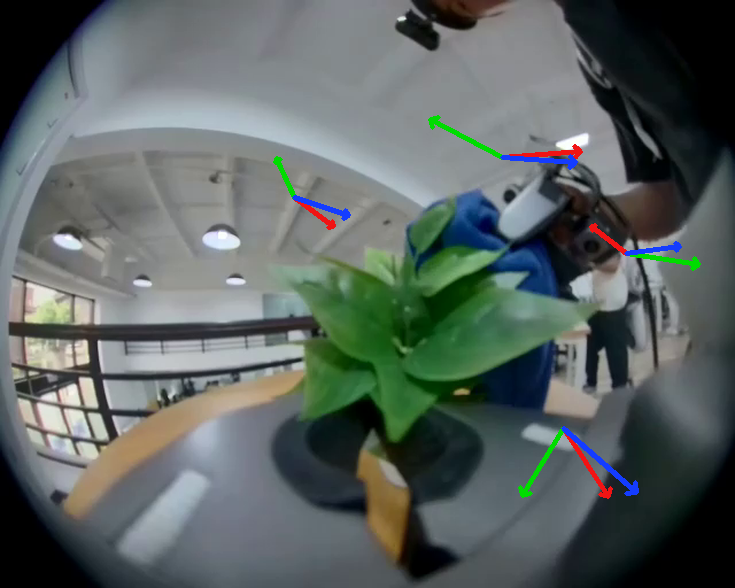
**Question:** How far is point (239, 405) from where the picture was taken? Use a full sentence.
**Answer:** Measured from the camera, point (239, 405) is 36.2 centimetres away.

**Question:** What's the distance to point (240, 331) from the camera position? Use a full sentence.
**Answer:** Point (240, 331) appears at a camera distance of 72.0 centimetres.

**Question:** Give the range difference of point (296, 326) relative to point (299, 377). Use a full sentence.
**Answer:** From the camera, point (296, 326) is more distant than point (299, 377) by 28.6 centimetres.

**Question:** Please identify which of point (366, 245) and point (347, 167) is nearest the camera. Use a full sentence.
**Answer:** Comparing how far point (366, 245) and point (347, 167) are from the camera, the nearer is point (347, 167).

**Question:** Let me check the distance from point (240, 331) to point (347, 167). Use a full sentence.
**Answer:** The segment joining point (240, 331) and point (347, 167) has a length of 140.7 centimetres.

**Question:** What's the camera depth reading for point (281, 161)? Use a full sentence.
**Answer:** Point (281, 161) appears at a camera distance of 103.5 centimetres.

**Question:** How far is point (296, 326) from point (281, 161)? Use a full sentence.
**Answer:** The distance separating point (296, 326) and point (281, 161) is roughly 122.1 centimetres.

